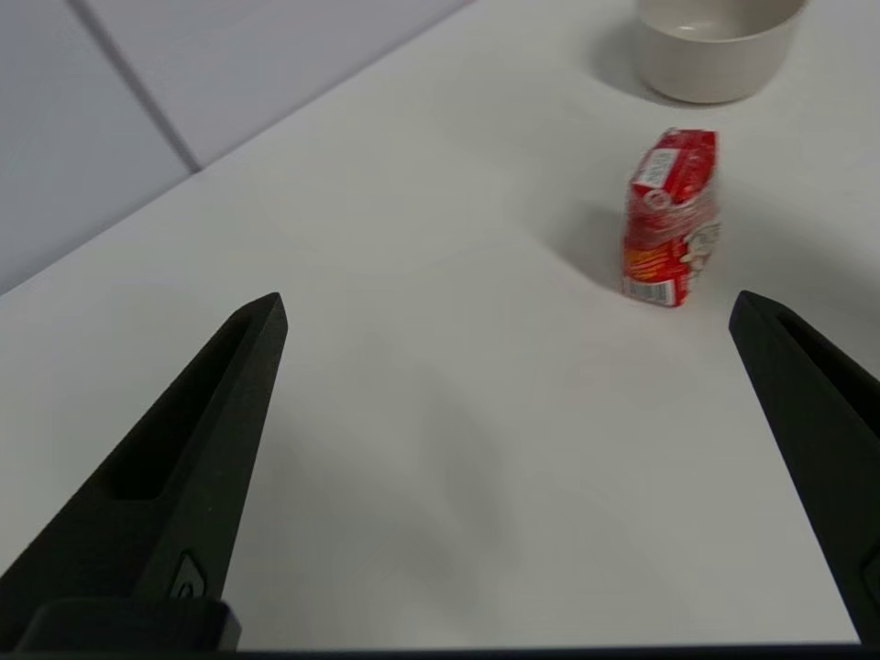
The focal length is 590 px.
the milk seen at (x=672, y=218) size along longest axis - 9 centimetres
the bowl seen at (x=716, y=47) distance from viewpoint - 38 centimetres
